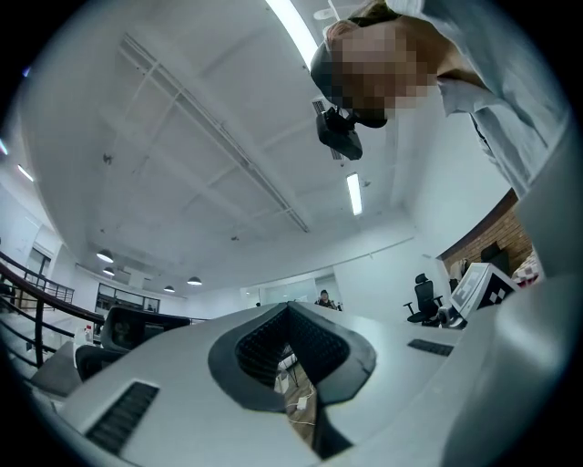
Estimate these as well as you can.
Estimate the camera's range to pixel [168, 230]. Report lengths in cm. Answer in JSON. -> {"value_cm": 330.8}
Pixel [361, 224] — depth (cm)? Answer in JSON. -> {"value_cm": 345.3}
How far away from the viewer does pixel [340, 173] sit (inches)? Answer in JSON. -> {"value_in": 100.8}
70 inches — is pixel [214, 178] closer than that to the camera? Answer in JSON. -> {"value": false}
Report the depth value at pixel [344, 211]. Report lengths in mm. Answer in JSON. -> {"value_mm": 3629}
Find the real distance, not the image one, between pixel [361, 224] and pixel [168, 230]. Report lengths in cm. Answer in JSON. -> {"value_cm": 557.9}
